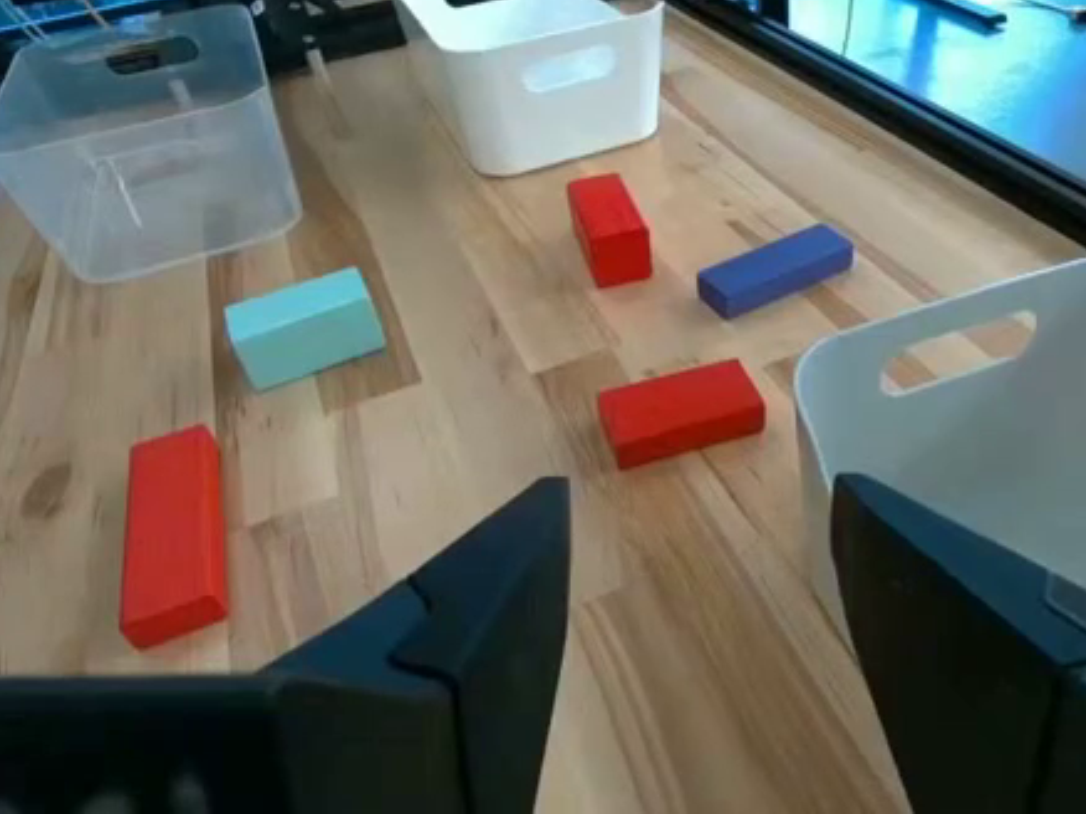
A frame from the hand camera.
Question: Is the red block at (695,408) too big across to fit between gripper fingers set to 0.57 in?
1) Yes
2) No
Answer: 1) Yes

Question: quick one: does the teal block at (303,328) move right or left to get to the red block at (695,408)?
1) right
2) left
Answer: 1) right

Question: Estimate the width of the teal block at (303,328): is it above 3 in?
1) No
2) Yes
Answer: 1) No

